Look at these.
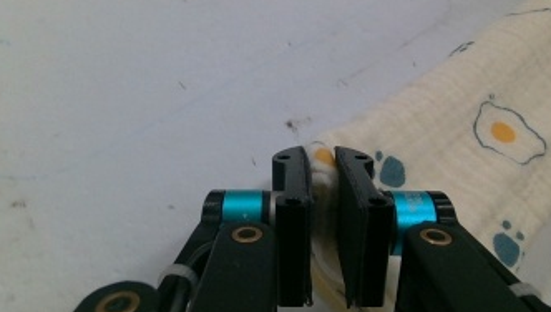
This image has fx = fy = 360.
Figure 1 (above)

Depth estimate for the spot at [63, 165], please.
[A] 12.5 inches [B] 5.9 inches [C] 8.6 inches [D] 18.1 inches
[B]
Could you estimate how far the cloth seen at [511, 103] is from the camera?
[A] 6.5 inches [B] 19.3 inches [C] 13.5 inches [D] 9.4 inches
[A]
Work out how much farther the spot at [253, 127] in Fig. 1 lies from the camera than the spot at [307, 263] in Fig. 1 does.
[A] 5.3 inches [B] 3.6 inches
[B]
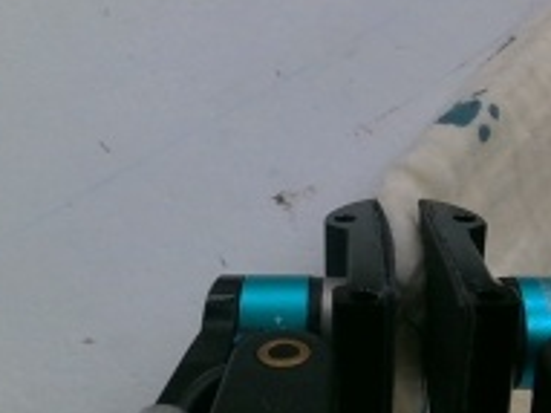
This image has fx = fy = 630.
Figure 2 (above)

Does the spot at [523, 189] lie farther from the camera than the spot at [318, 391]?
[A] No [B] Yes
[B]
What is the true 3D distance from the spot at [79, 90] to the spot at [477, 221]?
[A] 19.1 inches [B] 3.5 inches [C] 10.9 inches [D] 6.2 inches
[D]
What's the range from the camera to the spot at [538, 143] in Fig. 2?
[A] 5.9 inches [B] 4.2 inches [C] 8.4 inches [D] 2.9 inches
[A]
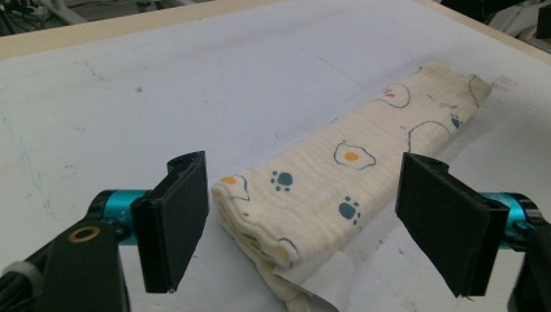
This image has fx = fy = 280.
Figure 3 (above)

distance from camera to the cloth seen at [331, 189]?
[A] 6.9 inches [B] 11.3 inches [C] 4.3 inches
[A]
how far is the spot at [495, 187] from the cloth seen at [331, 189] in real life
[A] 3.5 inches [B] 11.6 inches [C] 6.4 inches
[C]
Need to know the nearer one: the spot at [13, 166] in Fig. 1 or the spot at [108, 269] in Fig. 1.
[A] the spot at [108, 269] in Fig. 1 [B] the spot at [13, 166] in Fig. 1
[A]
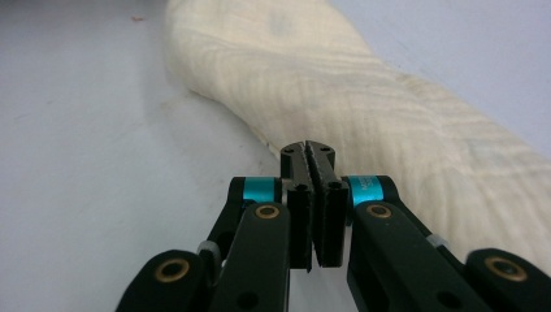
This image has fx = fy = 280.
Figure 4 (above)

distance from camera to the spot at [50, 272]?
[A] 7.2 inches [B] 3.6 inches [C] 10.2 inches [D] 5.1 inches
[D]
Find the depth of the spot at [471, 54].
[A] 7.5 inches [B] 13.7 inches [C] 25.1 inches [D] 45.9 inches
[A]
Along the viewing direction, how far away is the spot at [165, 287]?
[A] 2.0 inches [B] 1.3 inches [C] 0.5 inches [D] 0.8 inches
[A]
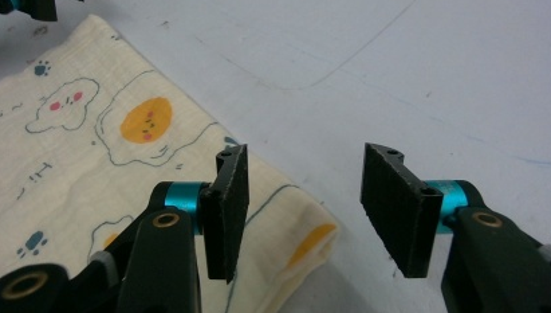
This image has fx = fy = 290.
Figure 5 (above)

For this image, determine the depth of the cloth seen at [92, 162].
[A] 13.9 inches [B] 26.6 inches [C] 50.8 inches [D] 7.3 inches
[D]
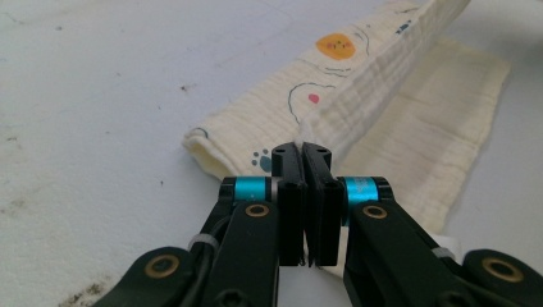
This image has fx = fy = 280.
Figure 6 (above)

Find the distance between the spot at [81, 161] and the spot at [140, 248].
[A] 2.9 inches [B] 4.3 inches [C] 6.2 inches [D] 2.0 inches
[A]
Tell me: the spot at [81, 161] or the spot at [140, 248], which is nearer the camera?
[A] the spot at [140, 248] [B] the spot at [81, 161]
[A]
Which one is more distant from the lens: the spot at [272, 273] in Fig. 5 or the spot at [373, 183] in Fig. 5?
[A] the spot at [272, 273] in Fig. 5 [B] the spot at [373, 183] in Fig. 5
[A]
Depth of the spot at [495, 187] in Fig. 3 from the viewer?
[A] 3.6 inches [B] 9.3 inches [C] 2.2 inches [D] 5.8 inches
[B]
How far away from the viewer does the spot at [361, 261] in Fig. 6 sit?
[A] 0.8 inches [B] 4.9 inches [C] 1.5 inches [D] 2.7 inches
[D]
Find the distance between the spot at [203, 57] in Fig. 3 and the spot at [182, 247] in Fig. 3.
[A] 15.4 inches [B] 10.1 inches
[B]
